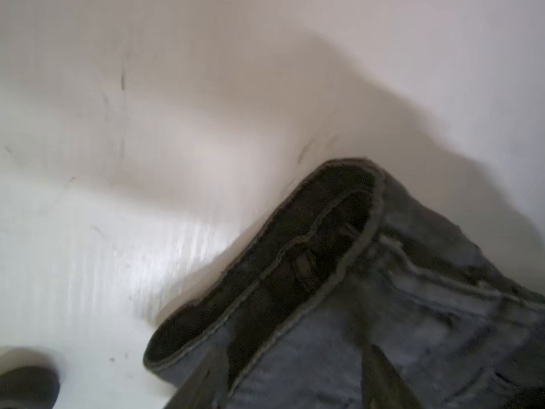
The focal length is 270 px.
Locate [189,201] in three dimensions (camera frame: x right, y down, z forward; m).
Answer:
(-0.034, -0.001, 0.119)

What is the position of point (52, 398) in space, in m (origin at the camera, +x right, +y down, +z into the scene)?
(-0.101, 0.084, 0.135)

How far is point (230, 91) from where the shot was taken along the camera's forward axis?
0.106 meters

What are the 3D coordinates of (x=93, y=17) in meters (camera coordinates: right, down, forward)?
(-0.057, -0.056, 0.092)

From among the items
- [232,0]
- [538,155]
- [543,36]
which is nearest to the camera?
[232,0]

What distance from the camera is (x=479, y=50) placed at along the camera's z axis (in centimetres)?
11.3

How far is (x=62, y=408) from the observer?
0.149 m

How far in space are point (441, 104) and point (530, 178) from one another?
0.080 m

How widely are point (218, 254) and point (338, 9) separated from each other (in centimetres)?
10.7

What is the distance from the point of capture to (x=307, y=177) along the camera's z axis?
123 mm

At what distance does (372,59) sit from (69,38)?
0.107m

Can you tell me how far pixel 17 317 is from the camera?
0.126 meters

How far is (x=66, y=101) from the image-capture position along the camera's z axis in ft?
0.327

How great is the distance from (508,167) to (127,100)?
0.186 meters

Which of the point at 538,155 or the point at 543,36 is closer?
the point at 543,36

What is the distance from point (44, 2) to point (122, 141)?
42mm

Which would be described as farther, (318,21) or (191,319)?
(191,319)

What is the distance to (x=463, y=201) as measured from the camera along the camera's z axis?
14.3 centimetres

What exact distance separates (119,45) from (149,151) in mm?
34

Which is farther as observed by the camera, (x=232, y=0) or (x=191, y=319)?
(x=191, y=319)

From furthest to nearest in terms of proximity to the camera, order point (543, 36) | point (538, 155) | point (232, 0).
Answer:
point (538, 155)
point (543, 36)
point (232, 0)

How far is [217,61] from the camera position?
0.332ft

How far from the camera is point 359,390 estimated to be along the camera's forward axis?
4.62 inches
